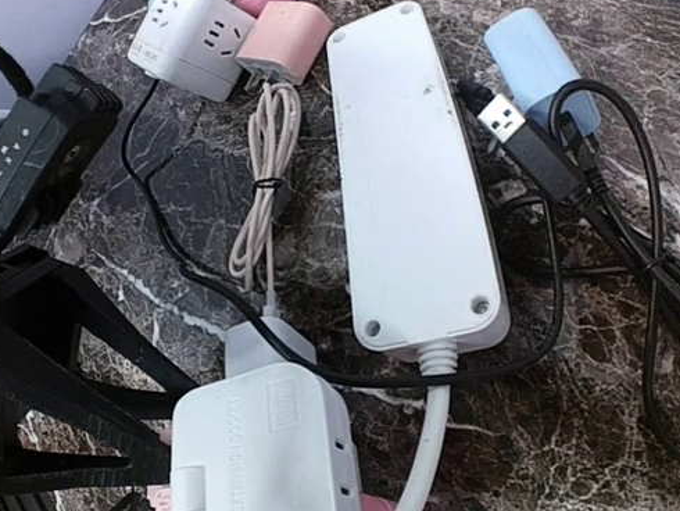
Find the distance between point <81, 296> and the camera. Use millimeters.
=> 168 mm
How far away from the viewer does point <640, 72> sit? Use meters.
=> 0.176 m
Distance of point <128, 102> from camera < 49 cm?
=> Yes
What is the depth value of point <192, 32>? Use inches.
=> 9.4 in
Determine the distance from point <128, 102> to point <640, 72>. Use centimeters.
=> 35.1 cm
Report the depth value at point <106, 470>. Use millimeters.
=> 135 mm
